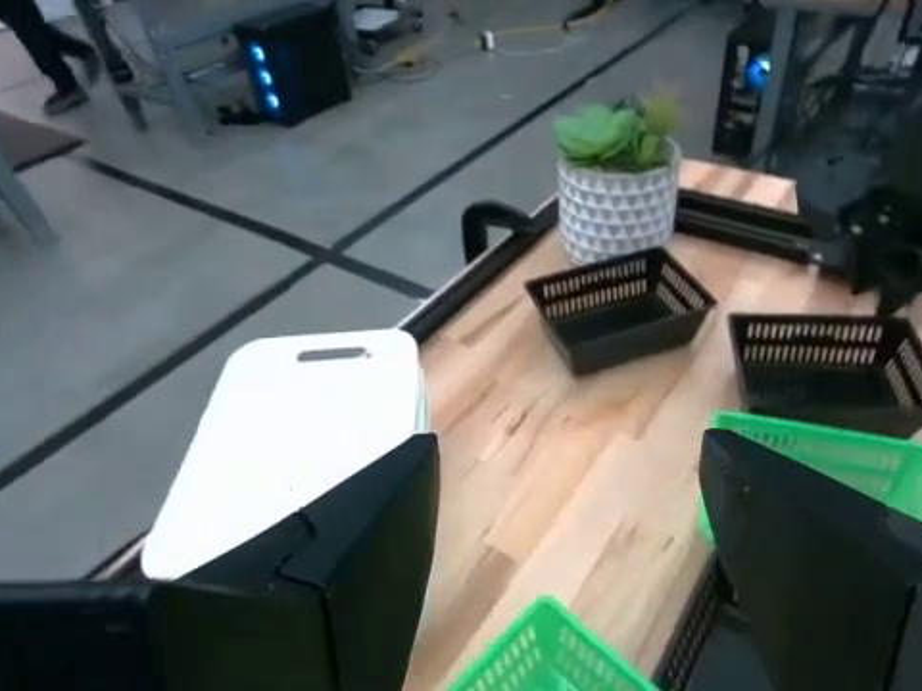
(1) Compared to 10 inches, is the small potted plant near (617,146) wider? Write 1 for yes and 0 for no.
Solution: 0
